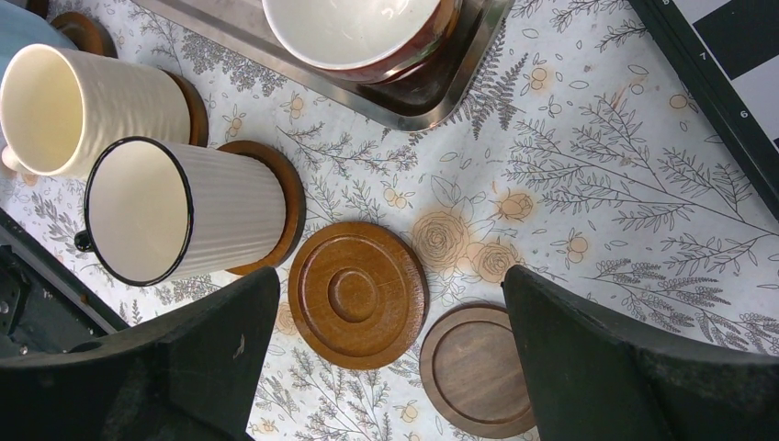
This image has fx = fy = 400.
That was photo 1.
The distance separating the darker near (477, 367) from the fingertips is fifteen centimetres.
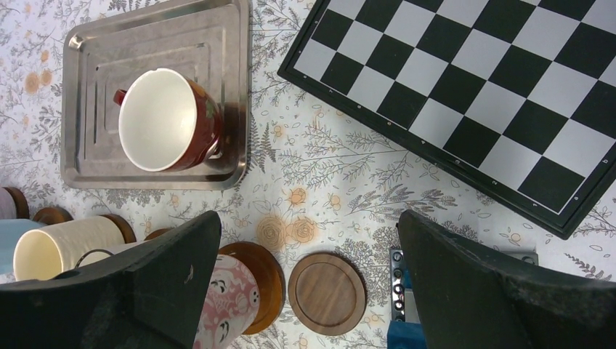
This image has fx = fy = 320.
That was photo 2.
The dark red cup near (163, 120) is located thirty-two centimetres from the end effector's fingertips.
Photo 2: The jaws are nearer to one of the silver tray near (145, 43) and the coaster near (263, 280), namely the coaster.
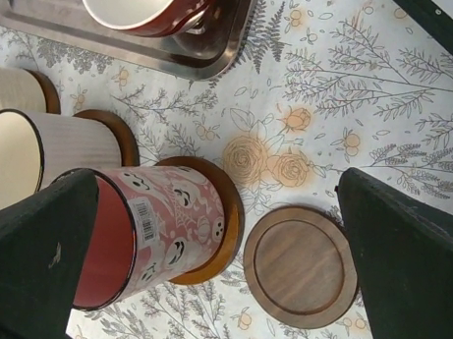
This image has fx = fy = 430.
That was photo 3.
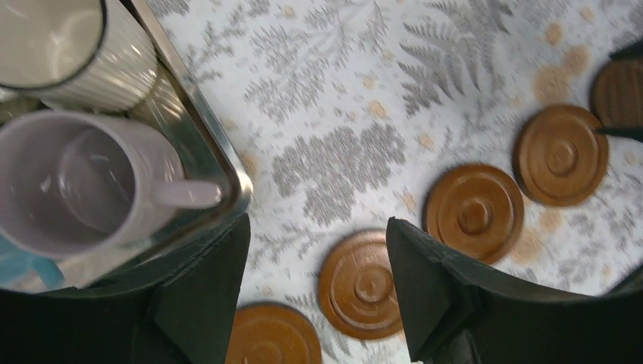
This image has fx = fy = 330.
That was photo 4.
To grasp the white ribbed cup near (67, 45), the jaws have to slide left.
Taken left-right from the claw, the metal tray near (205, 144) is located ten centimetres to the left.
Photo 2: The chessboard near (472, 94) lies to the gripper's right.
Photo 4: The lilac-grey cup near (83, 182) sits twenty-four centimetres from the gripper's fingertips.
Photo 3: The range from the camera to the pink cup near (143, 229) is twenty-five centimetres.
